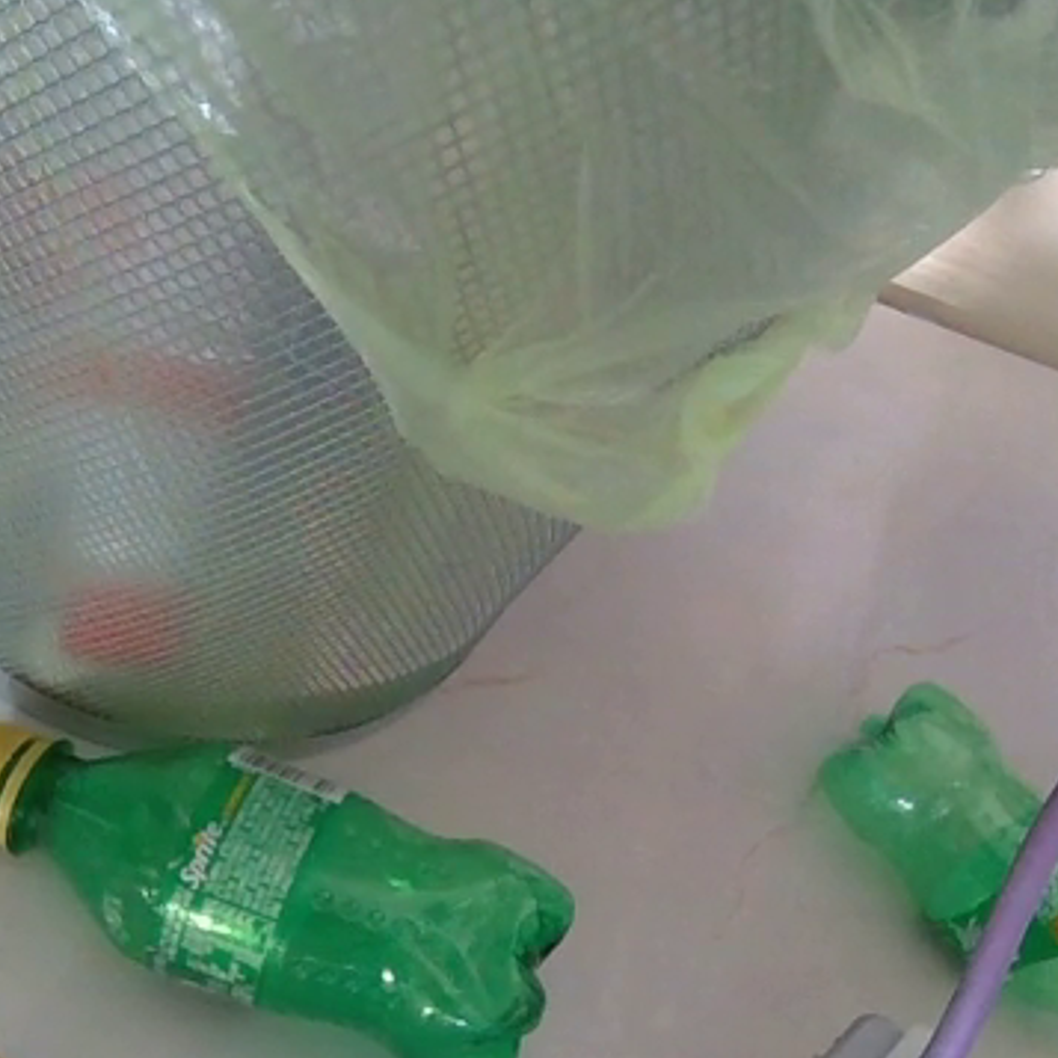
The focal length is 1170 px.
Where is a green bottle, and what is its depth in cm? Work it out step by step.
Location: (259, 884)
Opposite edges: (210, 988), (293, 769)
Span in pixels = sqrt((293 - 210)^2 + (988 - 769)^2) = 234 px
Actual span ≈ 5.8 cm
Distance from the camera = focal length * actual span / span in pixels = 1170 * 5.8 / 234 = 29.0 cm
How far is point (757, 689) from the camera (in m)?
0.464
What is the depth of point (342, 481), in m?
0.224
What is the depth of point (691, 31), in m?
0.130
